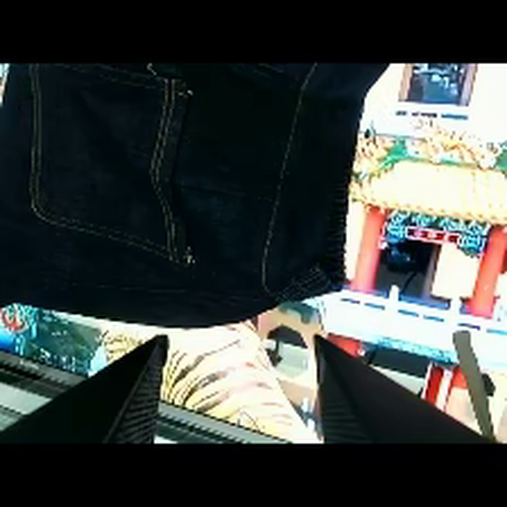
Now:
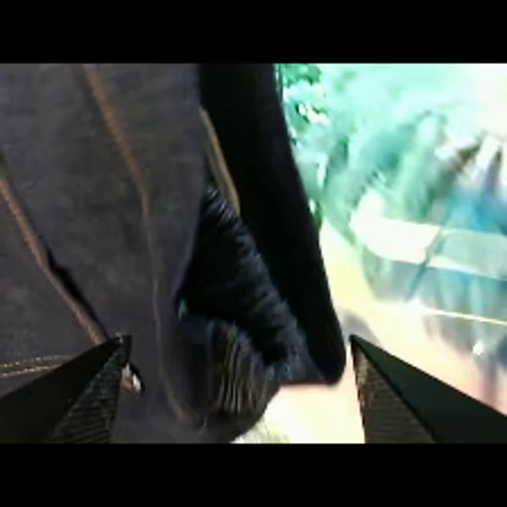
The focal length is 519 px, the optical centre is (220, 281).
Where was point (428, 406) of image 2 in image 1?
on the gripper
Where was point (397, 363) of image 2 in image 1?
on the gripper
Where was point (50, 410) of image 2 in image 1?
on the gripper
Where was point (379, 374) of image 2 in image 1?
on the gripper
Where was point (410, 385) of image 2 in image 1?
on the gripper
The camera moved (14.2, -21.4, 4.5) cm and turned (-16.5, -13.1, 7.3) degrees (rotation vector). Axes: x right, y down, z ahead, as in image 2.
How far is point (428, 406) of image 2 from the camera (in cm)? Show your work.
Match in image 1: it moves with the camera, so can't triangulate
Depth: about 11.8 cm
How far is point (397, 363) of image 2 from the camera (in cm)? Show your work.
Match in image 1: it moves with the camera, so can't triangulate
Depth: about 14.3 cm
